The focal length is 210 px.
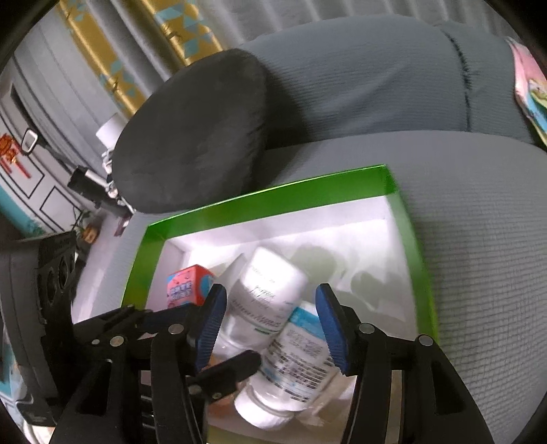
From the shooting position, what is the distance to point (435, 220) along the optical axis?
14.8 cm

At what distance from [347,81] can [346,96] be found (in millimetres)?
27

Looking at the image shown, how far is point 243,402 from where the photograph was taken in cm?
10.1

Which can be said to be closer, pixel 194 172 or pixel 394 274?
pixel 394 274

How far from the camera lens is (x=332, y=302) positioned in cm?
9.4

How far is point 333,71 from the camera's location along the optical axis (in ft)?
0.795

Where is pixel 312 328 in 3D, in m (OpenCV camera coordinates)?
(0.023, 0.054, 0.110)

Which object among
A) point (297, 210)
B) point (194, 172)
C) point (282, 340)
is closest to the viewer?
point (282, 340)

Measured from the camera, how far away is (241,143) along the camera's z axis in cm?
20.2

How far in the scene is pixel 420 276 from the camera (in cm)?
8.8

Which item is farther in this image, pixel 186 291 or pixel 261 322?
pixel 186 291

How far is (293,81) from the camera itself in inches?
10.35

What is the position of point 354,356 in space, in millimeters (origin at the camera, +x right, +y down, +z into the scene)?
(30, 45, 65)

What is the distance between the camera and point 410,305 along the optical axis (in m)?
0.121

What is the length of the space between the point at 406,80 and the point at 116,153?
0.540 m

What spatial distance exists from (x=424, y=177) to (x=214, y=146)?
0.234m

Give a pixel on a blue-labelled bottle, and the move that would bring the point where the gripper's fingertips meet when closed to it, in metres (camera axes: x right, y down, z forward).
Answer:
(294,369), offset (0.011, 0.040, -0.029)

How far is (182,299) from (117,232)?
148.2 centimetres
